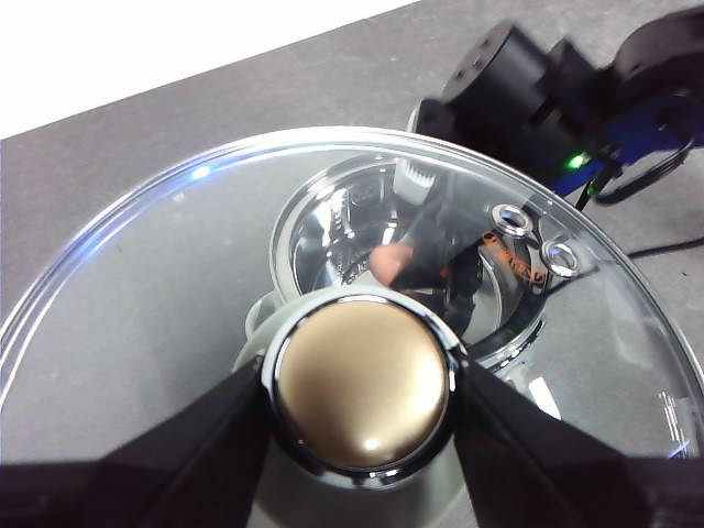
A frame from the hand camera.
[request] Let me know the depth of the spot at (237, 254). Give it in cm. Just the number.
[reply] 43.8
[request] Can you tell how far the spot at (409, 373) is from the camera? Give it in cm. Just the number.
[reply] 10.6
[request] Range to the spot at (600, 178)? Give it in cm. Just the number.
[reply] 32.4
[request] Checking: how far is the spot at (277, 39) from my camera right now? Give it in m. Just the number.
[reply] 0.834
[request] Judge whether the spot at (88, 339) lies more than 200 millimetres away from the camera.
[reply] yes
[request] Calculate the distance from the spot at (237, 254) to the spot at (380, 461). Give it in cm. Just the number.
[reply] 36.0
